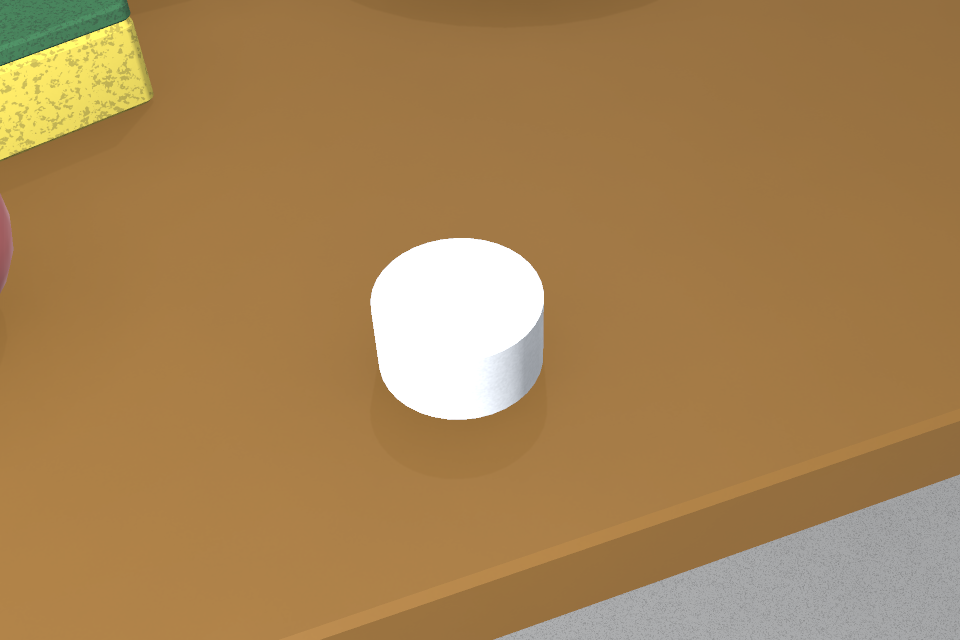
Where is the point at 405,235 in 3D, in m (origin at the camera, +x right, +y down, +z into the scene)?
(-0.021, -0.024, 0.322)

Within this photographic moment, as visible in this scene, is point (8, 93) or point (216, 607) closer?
point (216, 607)

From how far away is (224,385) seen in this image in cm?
28.6

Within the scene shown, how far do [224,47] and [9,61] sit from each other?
79mm

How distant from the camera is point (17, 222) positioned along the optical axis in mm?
331

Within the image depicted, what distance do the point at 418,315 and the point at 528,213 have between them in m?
0.069

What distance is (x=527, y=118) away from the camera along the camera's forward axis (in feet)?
1.173

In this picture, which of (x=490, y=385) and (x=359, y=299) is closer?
(x=490, y=385)

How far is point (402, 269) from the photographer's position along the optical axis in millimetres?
282

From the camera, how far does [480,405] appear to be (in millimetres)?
273

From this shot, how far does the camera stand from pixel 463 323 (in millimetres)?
268

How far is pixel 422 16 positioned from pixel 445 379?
0.592ft

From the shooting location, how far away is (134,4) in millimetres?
411

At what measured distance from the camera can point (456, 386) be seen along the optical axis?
267mm

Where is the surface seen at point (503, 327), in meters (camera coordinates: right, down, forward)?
(0.005, 0.002, 0.267)

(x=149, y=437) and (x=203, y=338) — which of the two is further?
(x=203, y=338)

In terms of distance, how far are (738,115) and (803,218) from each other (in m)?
0.050
